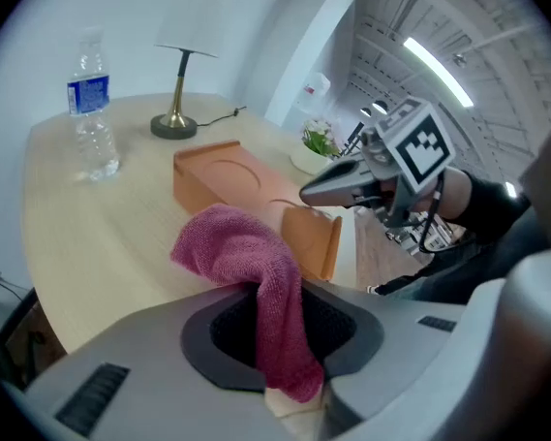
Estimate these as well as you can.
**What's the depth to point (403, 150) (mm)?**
99 millimetres

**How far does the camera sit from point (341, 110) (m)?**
4.015 metres

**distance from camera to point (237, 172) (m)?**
0.208 metres

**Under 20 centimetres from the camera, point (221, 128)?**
no

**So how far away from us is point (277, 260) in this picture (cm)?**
9.0 centimetres

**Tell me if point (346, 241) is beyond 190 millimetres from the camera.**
yes

